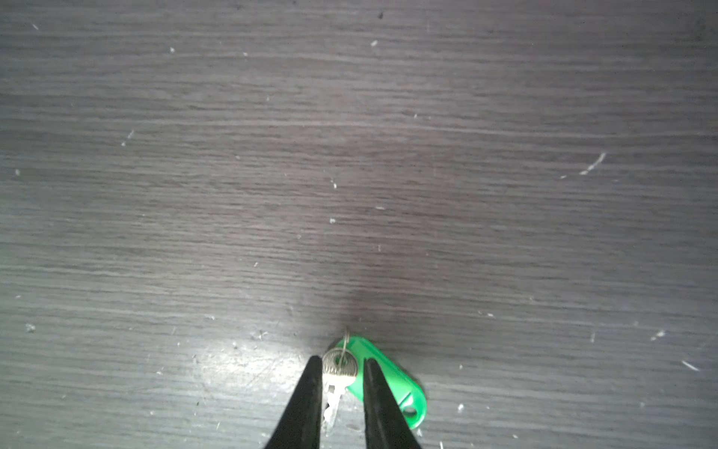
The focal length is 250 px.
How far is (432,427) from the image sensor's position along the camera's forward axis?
0.373 ft

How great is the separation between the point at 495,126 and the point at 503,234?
4.3cm

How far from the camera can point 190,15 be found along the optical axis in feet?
0.362

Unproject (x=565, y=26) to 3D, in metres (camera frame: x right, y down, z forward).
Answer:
(0.090, -0.076, 0.101)

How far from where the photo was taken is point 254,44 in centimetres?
10.9

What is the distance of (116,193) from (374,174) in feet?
0.393

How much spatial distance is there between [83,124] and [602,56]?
0.742 feet

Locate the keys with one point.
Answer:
(390, 379)

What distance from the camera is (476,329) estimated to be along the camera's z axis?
0.110 m

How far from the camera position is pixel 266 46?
109 mm

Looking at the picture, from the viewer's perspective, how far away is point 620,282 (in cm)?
10.5

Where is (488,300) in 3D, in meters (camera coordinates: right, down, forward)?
(0.064, 0.030, 0.109)

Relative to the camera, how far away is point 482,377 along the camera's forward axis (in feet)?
0.364

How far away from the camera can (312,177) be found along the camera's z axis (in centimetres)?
11.1

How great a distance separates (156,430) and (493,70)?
0.219m
